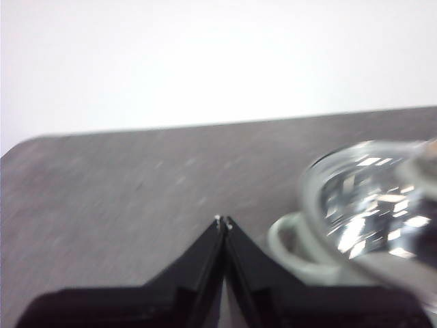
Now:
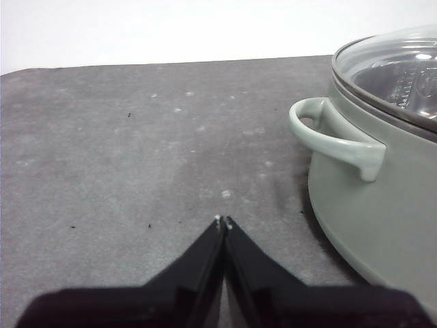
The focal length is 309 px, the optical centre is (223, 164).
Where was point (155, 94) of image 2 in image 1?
[159, 163]
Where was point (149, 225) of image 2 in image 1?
hidden
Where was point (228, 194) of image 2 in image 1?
hidden
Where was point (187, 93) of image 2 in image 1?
[187, 162]
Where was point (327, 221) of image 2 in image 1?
hidden
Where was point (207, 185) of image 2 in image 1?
hidden
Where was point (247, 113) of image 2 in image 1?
[241, 183]
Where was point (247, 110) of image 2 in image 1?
[241, 180]
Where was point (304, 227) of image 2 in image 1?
hidden
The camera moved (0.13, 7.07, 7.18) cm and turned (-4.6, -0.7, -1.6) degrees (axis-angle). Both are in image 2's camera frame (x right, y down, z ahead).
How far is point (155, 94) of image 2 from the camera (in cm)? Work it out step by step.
Match in image 1: (159, 163)
Lens distortion: small
Corrected for the turn = (159, 163) rotated by (4.6, 0.7, 1.6) degrees = (163, 136)
Parallax in y = 136 - 94 = 42 px
Pixels from centre = 136 - 164 = -28 px
Depth = (focal length · move down - pixels from centre · move ahead) / parallax = (309 · 7.07 - (-28) · 7.18) / 42 = (2184.63 - (-201.04)) / 42 = 2385.67 / 42 = 56.8 cm
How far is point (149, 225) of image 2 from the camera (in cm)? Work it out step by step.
Match in image 1: hidden, so can't triangulate
Depth by eye ≈ 29.2 cm
